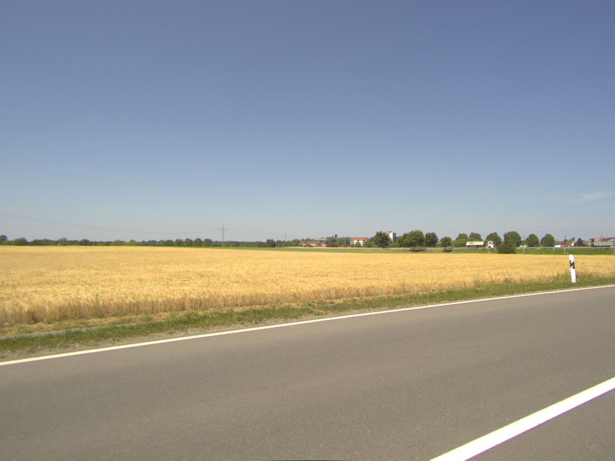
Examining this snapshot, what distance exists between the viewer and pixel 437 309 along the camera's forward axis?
7446mm

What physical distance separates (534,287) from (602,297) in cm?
187

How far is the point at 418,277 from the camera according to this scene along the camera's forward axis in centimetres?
1930

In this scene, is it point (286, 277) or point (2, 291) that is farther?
point (286, 277)

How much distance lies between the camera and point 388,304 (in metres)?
7.85

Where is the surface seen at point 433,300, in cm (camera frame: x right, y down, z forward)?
(281, 151, 840)

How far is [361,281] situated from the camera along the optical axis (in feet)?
57.3

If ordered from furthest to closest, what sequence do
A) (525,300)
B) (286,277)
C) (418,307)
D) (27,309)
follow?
1. (286,277)
2. (27,309)
3. (525,300)
4. (418,307)

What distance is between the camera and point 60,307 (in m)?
11.4

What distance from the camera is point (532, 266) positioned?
25.6m

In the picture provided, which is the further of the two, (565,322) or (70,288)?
(70,288)

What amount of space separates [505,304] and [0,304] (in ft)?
42.6

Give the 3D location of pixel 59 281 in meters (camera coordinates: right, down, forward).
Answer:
(-9.91, 1.98, 15.30)

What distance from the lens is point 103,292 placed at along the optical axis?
39.9 ft

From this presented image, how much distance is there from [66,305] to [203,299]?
4.17 metres

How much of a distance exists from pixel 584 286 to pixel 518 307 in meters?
5.20

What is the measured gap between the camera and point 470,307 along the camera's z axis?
24.8ft

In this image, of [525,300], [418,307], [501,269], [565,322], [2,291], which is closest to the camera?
[565,322]

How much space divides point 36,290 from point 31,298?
1.46 metres

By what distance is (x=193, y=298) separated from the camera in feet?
44.5

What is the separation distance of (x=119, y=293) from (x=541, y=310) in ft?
38.7

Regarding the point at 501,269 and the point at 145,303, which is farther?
the point at 501,269

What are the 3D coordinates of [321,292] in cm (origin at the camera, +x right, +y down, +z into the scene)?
(61, 261, 1638)
